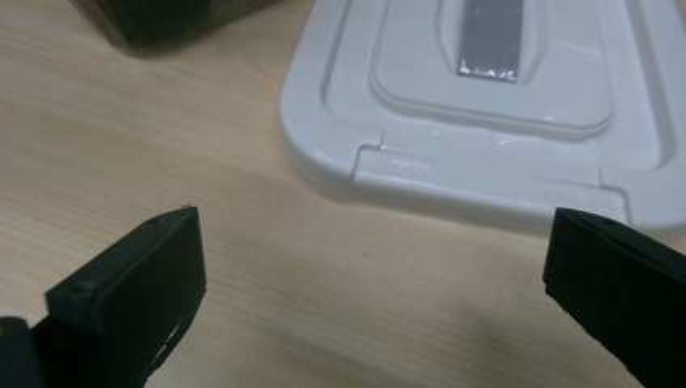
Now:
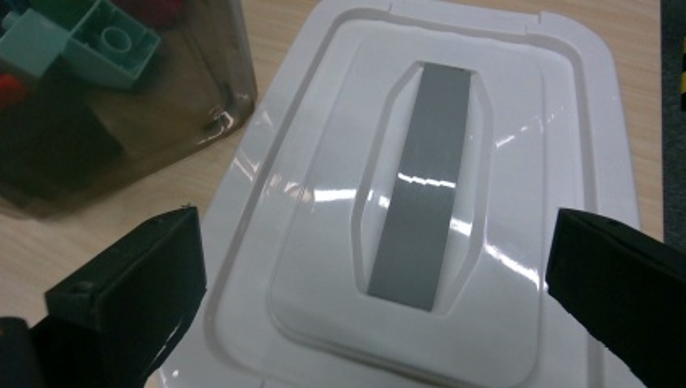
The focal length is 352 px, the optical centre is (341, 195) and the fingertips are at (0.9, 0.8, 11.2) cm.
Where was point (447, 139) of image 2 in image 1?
out of view
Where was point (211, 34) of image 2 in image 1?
out of view
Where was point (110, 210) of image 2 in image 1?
[207, 49]
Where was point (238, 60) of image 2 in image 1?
out of view
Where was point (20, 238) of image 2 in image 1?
[126, 71]
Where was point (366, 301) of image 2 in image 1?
[457, 79]
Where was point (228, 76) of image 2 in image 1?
out of view
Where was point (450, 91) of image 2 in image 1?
out of view
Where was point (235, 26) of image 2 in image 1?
out of view
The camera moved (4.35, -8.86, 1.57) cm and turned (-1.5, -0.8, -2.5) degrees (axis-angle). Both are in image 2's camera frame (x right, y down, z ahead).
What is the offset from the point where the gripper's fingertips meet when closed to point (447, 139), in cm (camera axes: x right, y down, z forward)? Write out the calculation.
Same point in image 1: out of view, so can't triangulate
Estimated depth ≈ 15.9 cm
Right of the camera = (x − centre x) × depth ÷ focal length = (447 − 341) × 15.9 ÷ 352 = 4.8 cm
Down from the camera = (y − centre y) × depth ÷ focal length = (139 − 195) × 15.9 ÷ 352 = -2.5 cm
Offset = (right, down, depth) − fingertips = (4.8, -2.5, 15.9) − (0.9, 0.8, 11.2) = (3.9, -3.3, 4.7) cm
Is that point where the fingertips would close? no
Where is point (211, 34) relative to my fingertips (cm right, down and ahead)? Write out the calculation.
Same point in image 1: out of view, so can't triangulate
Estimated depth ≈ 14.3 cm
Right of the camera = (x − centre x) × depth ÷ focal length = (211 − 341) × 14.3 ÷ 352 = -5.3 cm
Down from the camera = (y − centre y) × depth ÷ focal length = (34 − 195) × 14.3 ÷ 352 = -6.5 cm
Offset = (right, down, depth) − fingertips = (-5.3, -6.5, 14.3) − (0.9, 0.8, 11.2) = (-6.2, -7.3, 3.1) cm
Is that point where the fingertips would close? no
